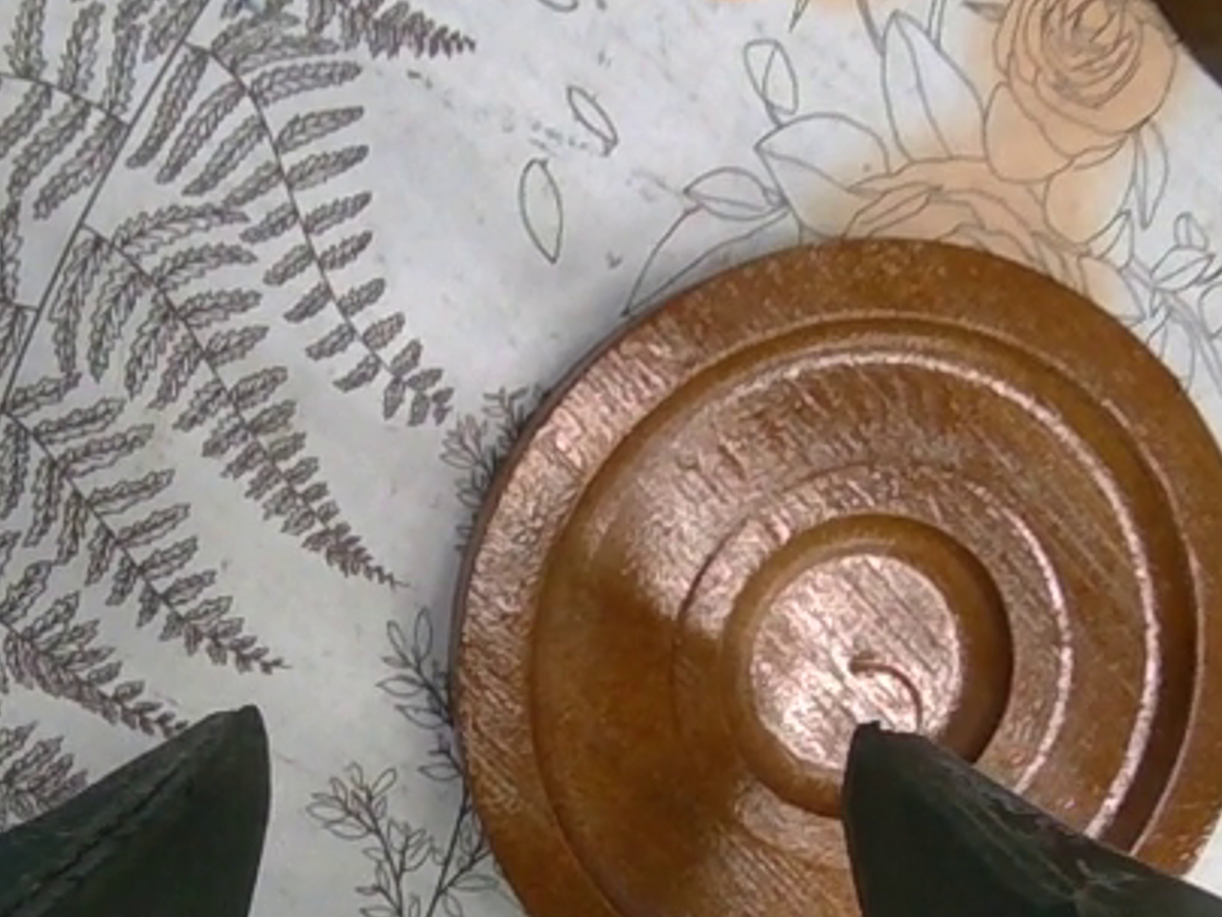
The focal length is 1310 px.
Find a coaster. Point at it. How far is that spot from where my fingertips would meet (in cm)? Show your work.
Where the fingertips would meet: at (556, 762), depth ~ 14.9 cm
Coaster: at (866, 506), depth ~ 16.9 cm
Ahead = object depth - fingertip depth = 16.9 - 14.9 = 2.0 cm
Right of the fingertips ~ 4.0 cm
Down from the fingertips ~ -3.0 cm
Total distance = sqrt(ahead**2 + right**2 + down**2) = sqrt(2.0**2 + 4.0**2 + (-3.0)**2) = 5.4 cm
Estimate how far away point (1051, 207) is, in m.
0.175
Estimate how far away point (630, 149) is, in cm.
16.5
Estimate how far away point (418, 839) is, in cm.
17.2
